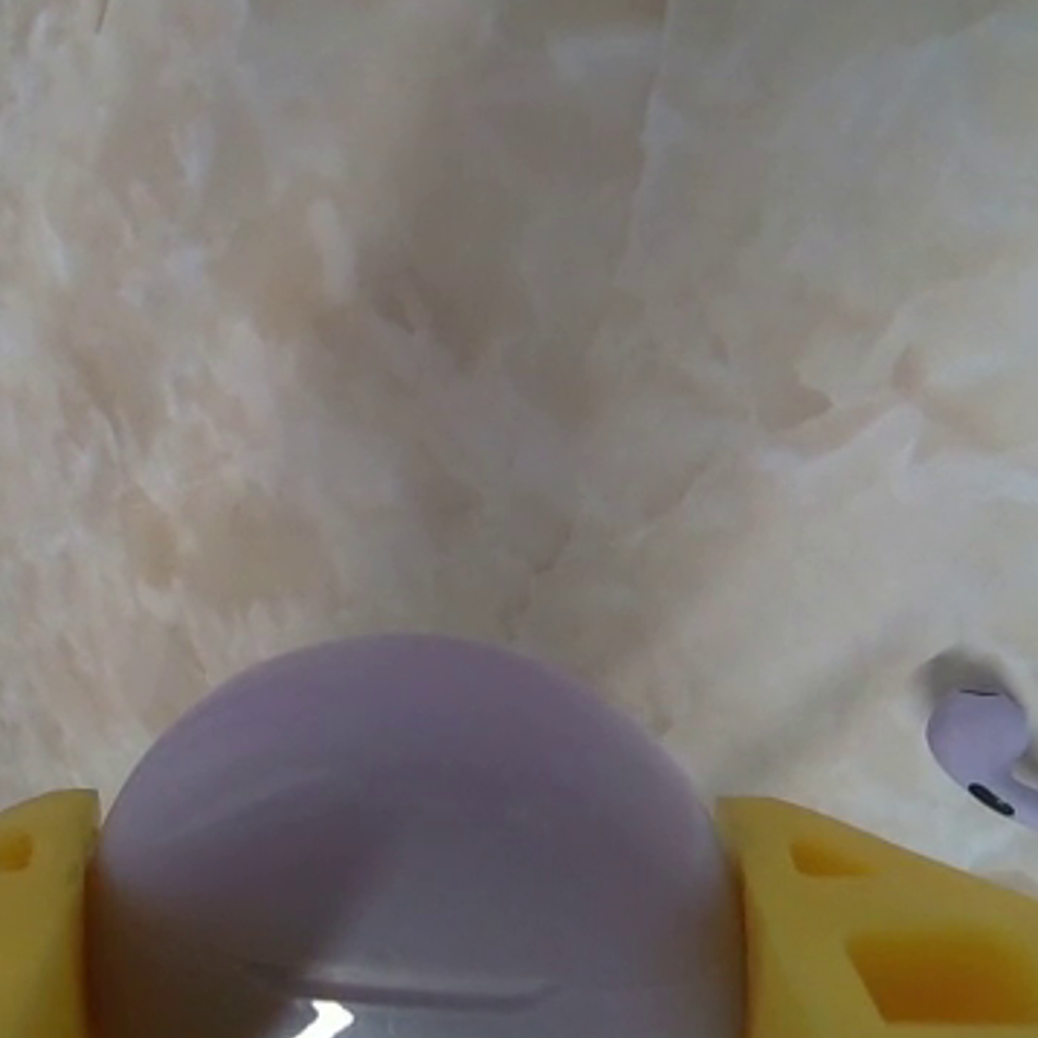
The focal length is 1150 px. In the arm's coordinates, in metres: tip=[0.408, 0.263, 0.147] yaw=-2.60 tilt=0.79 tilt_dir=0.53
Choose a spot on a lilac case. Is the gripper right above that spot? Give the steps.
Lilac case: at (413, 891)
Spot straight below the gripper: (1018, 403)
Error right in the picture ≈ 0.009 m (as if seen from straight overhead; perspective puts the point's pixel left of the landing spot)
Error up in the picture ≈ 0.013 m (as if seen from straight overhead; perspective puts the point's pixel below the landing spot)
Picture right, in the arm's axes = (cos(yaw), sin(yaw)) = (cos(-2.60), sin(-2.60)) = (-0.857, -0.516)
Picture up, in the arm's axes = (-sin(yaw), cos(yaw)) = (0.516, -0.857)
Move = error right × picture right + error up × picture up = 0.009 × (-0.857, -0.516) + 0.013 × (0.516, -0.857) = (-0.001, -0.016) m
New position = tip + move = (0.408, 0.263) + (-0.001, -0.016) = (0.407, 0.247) m
Length of the move = √((-0.001)² + (-0.016)²) = 0.016 m
Lined up (within 0.02 m)? 0.016 < 0.02, so yes
